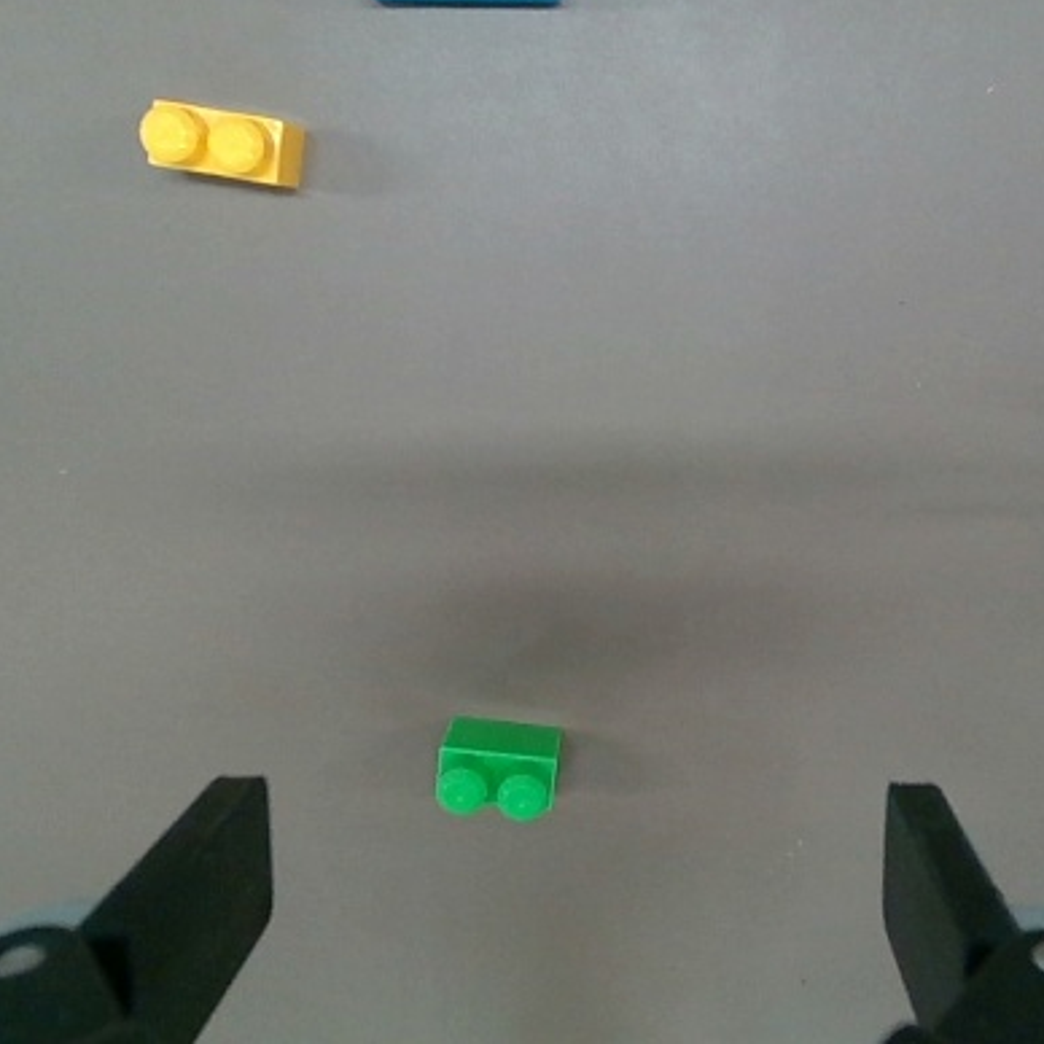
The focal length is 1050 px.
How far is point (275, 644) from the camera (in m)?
0.579
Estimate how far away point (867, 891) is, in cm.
61.2
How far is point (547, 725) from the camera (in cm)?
59.0
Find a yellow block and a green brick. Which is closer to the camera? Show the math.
Yellow block: at (230, 143), depth ≈ 48.5 cm
Green brick: at (493, 762), depth ≈ 55.9 cm
Depths: 48.5 < 55.9
Answer: yellow block
